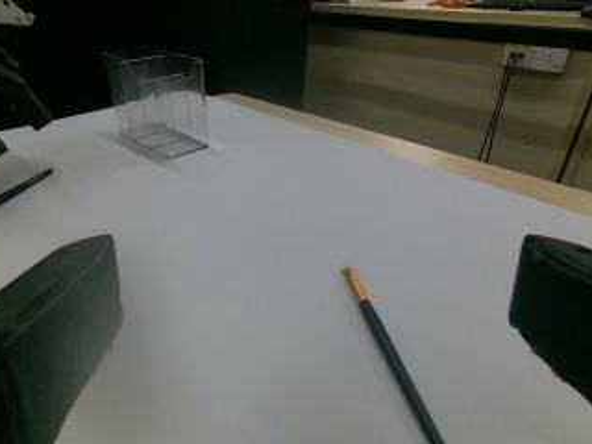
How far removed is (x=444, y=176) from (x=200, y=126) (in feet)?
0.90

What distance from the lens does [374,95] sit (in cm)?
164.0

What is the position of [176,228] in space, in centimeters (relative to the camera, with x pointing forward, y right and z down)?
(32.9, -9.9, 0.5)

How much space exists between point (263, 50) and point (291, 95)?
21.5cm

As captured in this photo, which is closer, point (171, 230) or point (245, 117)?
point (171, 230)

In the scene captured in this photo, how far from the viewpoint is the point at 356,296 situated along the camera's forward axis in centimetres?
26.0

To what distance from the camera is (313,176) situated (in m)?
0.42

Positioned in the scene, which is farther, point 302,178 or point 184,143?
point 184,143

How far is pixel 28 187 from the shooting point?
38.5cm

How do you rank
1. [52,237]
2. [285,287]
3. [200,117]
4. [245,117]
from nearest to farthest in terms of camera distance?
[285,287] < [52,237] < [200,117] < [245,117]

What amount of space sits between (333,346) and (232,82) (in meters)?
1.09

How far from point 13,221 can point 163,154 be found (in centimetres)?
16.9

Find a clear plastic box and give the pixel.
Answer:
(158, 102)

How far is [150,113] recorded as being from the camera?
1.427ft

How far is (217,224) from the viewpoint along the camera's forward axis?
13.24 inches

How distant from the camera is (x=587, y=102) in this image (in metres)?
1.23

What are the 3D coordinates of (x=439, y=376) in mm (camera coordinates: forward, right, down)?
(212, 74, 80)

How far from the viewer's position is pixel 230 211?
354 mm
